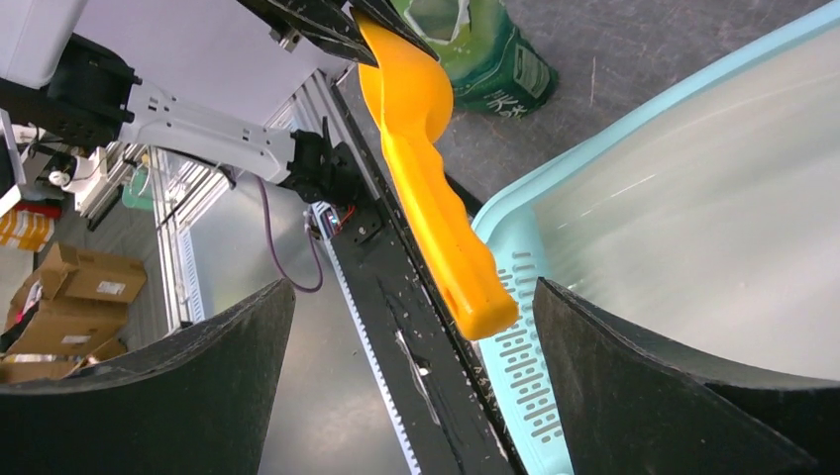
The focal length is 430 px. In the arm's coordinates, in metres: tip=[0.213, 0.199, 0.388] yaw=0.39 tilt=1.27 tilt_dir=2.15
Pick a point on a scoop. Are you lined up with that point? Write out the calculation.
Scoop: pixel (406, 89)
Spot straight below the gripper: (440, 298)
Offset right in the picture ≈ -0.020 m
Offset up in the picture ≈ 0.110 m
Picture right, in the arm's axes = (cos(yaw), sin(yaw)) = (cos(0.39), sin(0.39)) = (0.925, 0.380)
Picture up, in the arm's axes = (-sin(yaw), cos(yaw)) = (-0.380, 0.925)
Move = offset right * picture right + offset up * picture up = -0.020 * (0.925, 0.380) + 0.110 * (-0.380, 0.925) = (-0.060, 0.094) m
Goal = tip + move = (0.213, 0.199) + (-0.060, 0.094) = (0.153, 0.293) m
Length of the move = sqrt((-0.060)^2 + 0.094^2) = 0.112 m
Lined up (within 0.02 m)? 0.112 >= 0.02, so no
